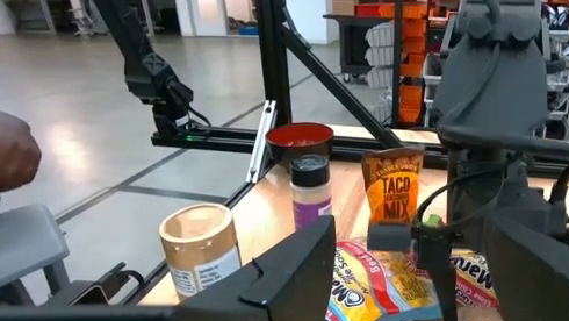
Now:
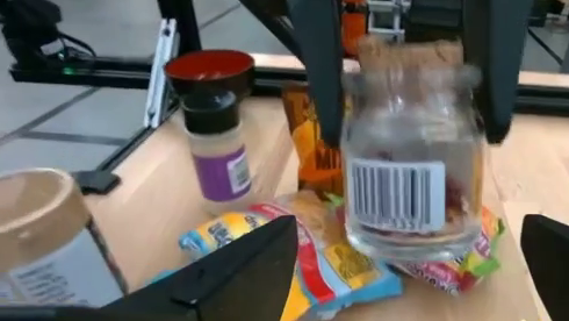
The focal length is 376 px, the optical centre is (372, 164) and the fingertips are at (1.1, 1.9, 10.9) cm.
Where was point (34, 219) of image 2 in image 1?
[214, 234]
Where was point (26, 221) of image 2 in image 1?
[211, 235]
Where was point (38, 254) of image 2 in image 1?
[212, 258]
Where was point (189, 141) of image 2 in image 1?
[291, 192]
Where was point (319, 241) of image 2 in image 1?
[387, 271]
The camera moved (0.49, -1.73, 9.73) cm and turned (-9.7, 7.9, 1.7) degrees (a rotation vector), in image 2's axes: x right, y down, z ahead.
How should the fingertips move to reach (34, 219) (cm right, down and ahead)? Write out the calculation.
Same point in image 1: (214, 234)
Lens distortion: small
Corrected for the turn = (214, 234) rotated by (9.7, -7.9, -1.7) degrees = (154, 178)
Shift in x = 154 − 34 = 120 px
Pixels from centre = 154 − 372 = -218 px
Depth = (focal length × move right − pixels from centre × move ahead) ÷ shift = (376 × 0.49 − (-218) × 9.73) ÷ 120 = (184.24 − (-2121.14)) ÷ 120 = 2305.38 ÷ 120 = 19.2 cm
Right of the camera ≈ -17.5 cm
Down from the camera ≈ 2.8 cm
From the fingertips = (right, down, depth) − fingertips = (-17.5, 2.8, 19.2) − (1.1, 1.9, 10.9) = (-18.6, 0.9, 8.3) cm
Between the fingers? no
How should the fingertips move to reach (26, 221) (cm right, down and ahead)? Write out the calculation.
Same point in image 1: (211, 235)
Lens distortion: small
Corrected for the turn = (211, 235) rotated by (9.7, -7.9, -1.7) degrees = (151, 179)
Shift in x = 151 − 26 = 125 px
Pixels from centre = 151 − 372 = -221 px
Depth = (focal length × move right − pixels from centre × move ahead) ÷ shift = (376 × 0.49 − (-221) × 9.73) ÷ 125 = (184.24 − (-2150.33)) ÷ 125 = 2334.57 ÷ 125 = 18.7 cm
Right of the camera ≈ -17.5 cm
Down from the camera ≈ 2.8 cm
From the fingertips = (right, down, depth) − fingertips = (-17.5, 2.8, 18.7) − (1.1, 1.9, 10.9) = (-18.6, 0.9, 7.8) cm
Between the fingers? no
